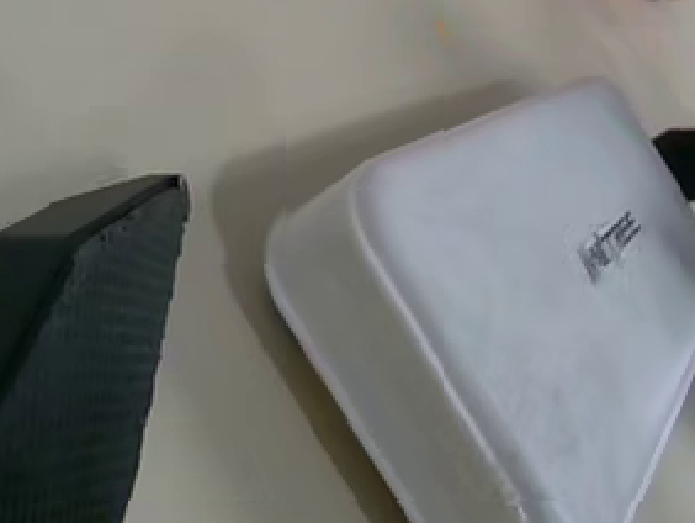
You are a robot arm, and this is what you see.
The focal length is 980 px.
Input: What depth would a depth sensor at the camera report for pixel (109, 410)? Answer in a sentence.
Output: Pixel (109, 410) sits about 8.4 cm away.
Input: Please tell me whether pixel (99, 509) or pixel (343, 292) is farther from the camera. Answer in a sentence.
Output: The farther one is pixel (343, 292).
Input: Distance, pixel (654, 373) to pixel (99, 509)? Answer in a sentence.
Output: It comes to 15.4 cm.
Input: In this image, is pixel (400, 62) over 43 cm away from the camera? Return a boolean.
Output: False
